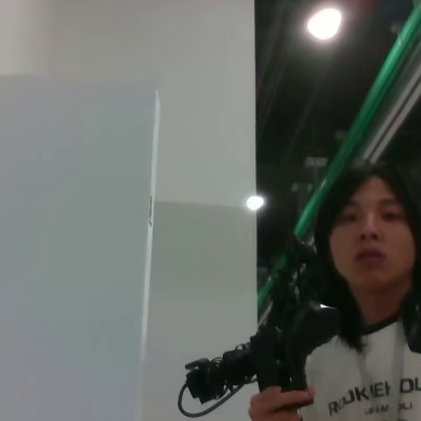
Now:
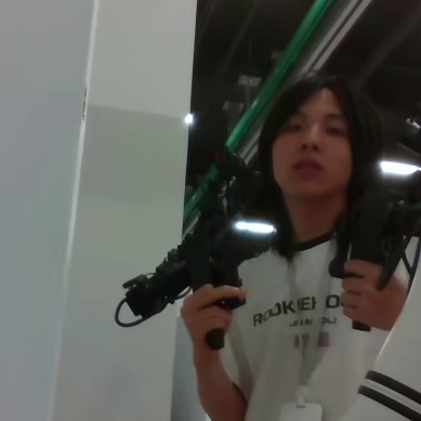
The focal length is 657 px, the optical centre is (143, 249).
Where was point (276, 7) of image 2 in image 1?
[336, 90]
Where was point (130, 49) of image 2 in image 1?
[192, 145]
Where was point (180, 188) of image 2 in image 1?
[249, 275]
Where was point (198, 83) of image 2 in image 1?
[264, 168]
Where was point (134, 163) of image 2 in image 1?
[203, 253]
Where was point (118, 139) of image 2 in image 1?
[185, 230]
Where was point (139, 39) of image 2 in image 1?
[200, 136]
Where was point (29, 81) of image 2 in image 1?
[95, 191]
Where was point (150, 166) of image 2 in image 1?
[219, 254]
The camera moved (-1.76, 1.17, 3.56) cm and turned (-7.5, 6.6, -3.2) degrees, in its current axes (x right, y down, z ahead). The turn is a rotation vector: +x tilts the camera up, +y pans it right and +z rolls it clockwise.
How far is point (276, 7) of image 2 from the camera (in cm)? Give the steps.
In image 1: (336, 90)
Lens distortion: small
Without the rotation = (336, 90) rotated by (7.5, -6.6, 3.2) degrees = (273, 11)
Parallax in y = 11 - 7 = 4 px, too small to triangulate
Estimated depth ≈ 485.1 cm
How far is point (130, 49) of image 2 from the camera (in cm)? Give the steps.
In image 1: (192, 145)
Lens distortion: small
Without the rotation = (192, 145) rotated by (7.5, -6.6, 3.2) degrees = (125, 56)
Parallax in y = 56 - 49 = 7 px, too small to triangulate
Estimated depth ≈ 217.2 cm
